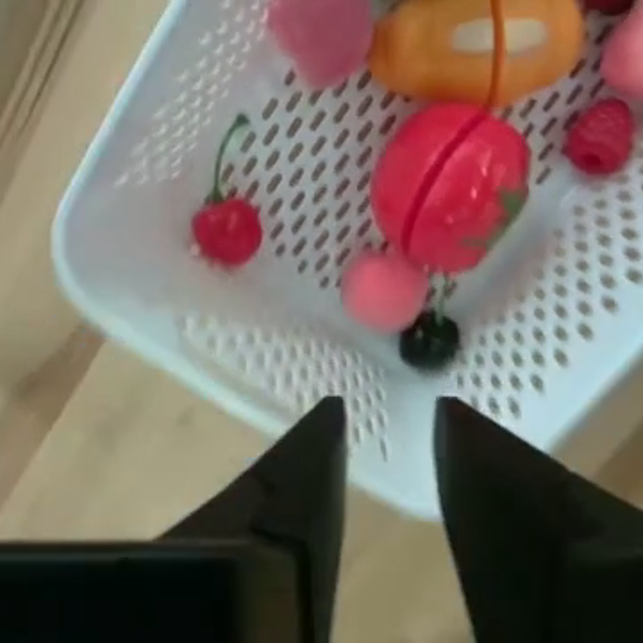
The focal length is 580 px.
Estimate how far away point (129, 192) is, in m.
0.172
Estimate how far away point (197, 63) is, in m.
0.161
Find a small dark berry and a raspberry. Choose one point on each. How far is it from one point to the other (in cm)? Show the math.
Small dark berry: pixel (427, 340), depth ≈ 23.0 cm
Raspberry: pixel (602, 133), depth ≈ 20.5 cm
Gap across the image ≈ 9.5 cm
Depth gap = 23.0 - 20.5 = 2.5 cm
Distance = √(gap across the image² + depth gap²) = √(9.5² + 2.5²) = 9.8 cm
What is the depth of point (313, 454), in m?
0.079
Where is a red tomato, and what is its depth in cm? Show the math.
Position in the image: (452, 170)
Edge pixels: (398, 251), (498, 118)
Size in the image = √((498 - 398)² + (251 - 118)²) = 166 px
Actual size ≈ 5.2 cm
Depth = focal length × actual size / size in the image = 580 × 5.2 / 166 = 18.2 cm
